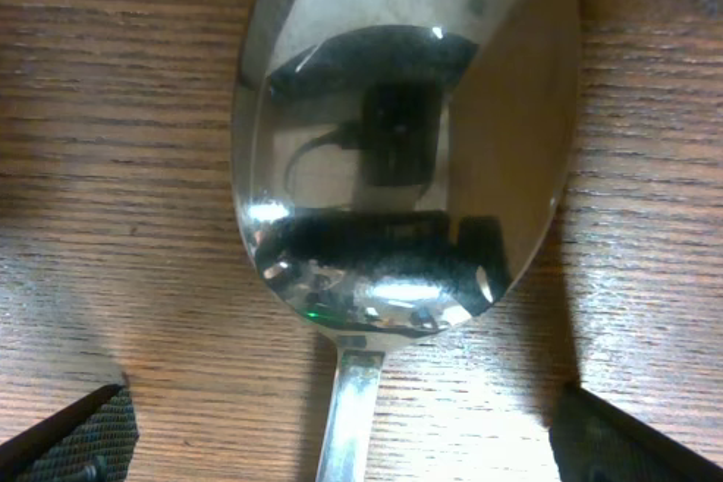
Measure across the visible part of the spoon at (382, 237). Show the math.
Actual span ≈ 4.2 cm
Endpoints: (244, 237), (541, 237)
Span in pixels = 541 - 244 = 297 px
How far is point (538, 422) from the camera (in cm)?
9.8
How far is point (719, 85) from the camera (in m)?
0.067
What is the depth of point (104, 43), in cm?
6.8
